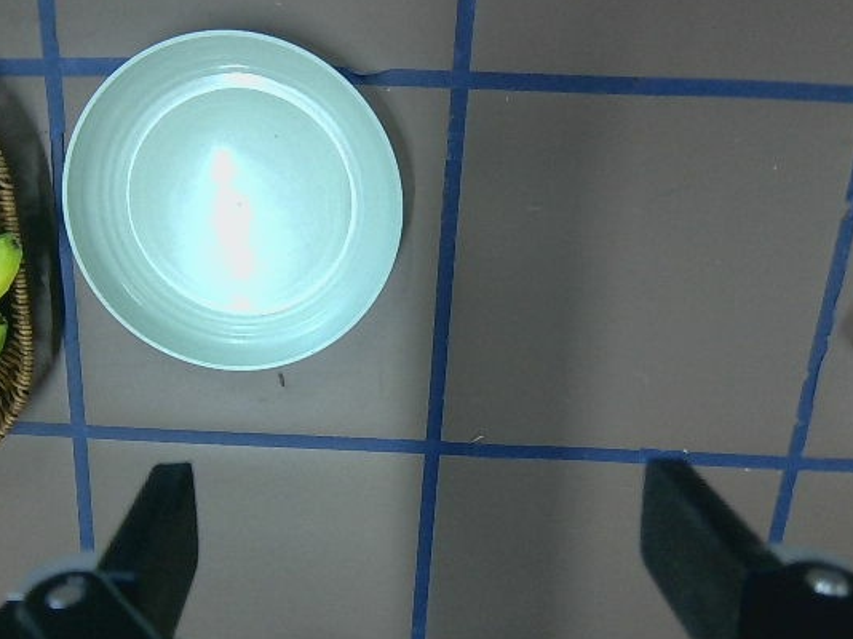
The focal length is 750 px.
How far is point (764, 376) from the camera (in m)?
0.48
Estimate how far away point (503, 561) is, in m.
0.53
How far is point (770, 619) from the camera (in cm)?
9.2
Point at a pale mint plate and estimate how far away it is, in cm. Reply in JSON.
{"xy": [232, 181], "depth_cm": 44.7}
